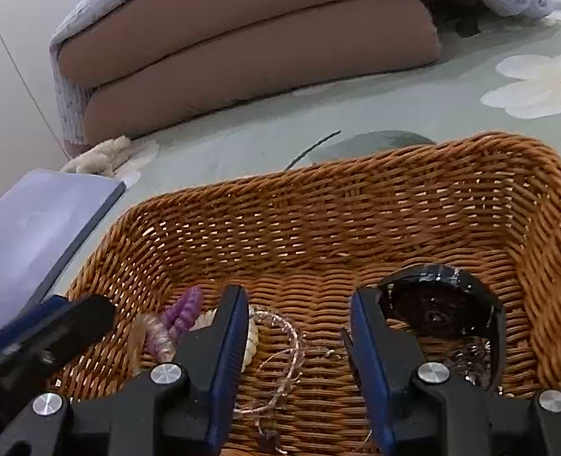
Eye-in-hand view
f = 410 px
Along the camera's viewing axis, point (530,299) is 171 millimetres out.
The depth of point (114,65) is 579 millimetres.
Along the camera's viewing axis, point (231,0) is 482 millimetres out.
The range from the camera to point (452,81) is 406 millimetres.
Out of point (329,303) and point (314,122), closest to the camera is point (329,303).
